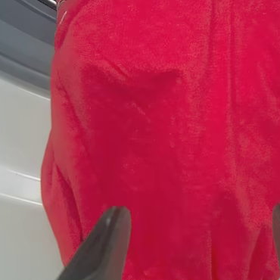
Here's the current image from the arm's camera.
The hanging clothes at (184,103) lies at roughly 7.0 inches from the camera.
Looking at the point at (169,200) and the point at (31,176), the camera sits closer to the point at (169,200).
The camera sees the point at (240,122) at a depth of 7.2 inches.
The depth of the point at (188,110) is 7.0 inches.
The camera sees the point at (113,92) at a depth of 7.0 inches.
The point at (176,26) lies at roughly 6.8 inches from the camera.
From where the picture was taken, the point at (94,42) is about 6.7 inches away.
